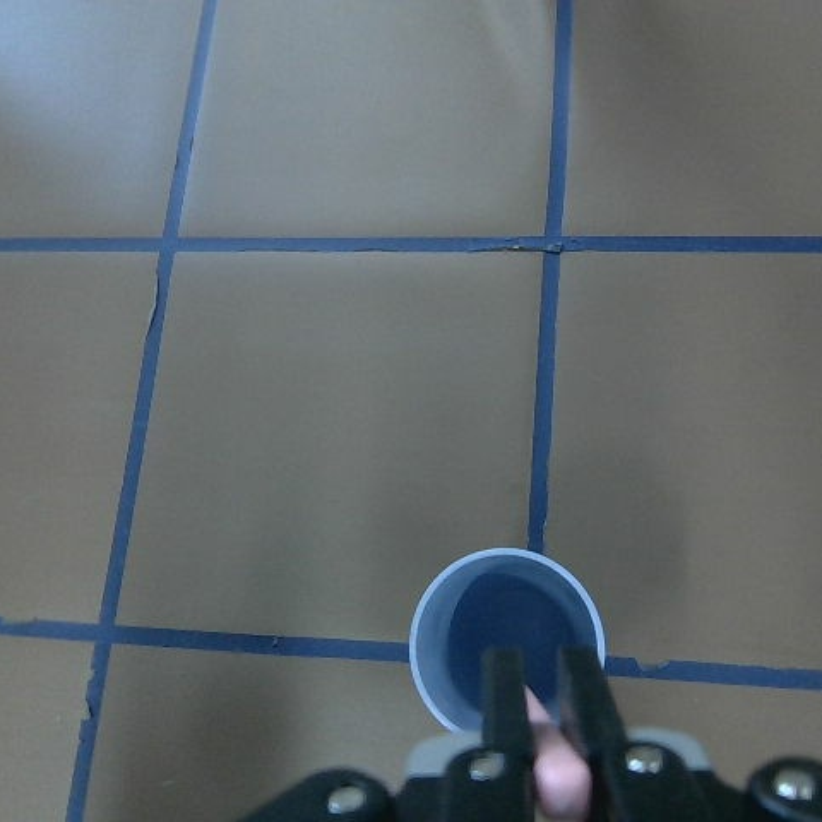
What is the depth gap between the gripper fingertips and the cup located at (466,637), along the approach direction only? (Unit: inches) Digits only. 9.0
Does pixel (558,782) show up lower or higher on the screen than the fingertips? lower
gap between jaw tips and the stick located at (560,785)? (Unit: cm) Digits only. 3.5
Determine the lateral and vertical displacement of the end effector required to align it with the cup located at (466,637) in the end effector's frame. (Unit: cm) 2.0 to the left, then 8.1 down
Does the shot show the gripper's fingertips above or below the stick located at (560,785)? above
